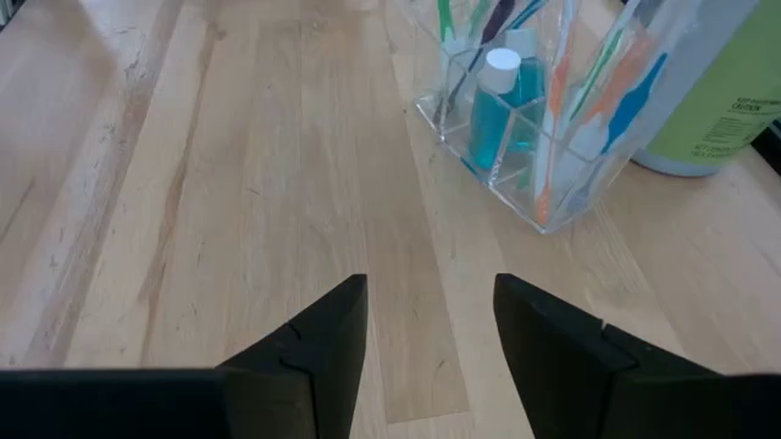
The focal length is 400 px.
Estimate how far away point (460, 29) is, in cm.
30.7
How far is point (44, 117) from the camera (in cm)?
35.2
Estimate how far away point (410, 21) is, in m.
0.449
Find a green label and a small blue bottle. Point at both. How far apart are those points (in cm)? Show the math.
Green label: pixel (727, 109), depth: about 26.6 cm
Small blue bottle: pixel (497, 74), depth: about 25.8 cm
Offset in the image plane: about 16.0 cm
Depth offset = 26.6 - 25.8 = 0.8 cm
Distance = sqrt(offset in the image plane^2 + depth offset^2) = sqrt(16.0^2 + 0.8^2) = 16.0 cm
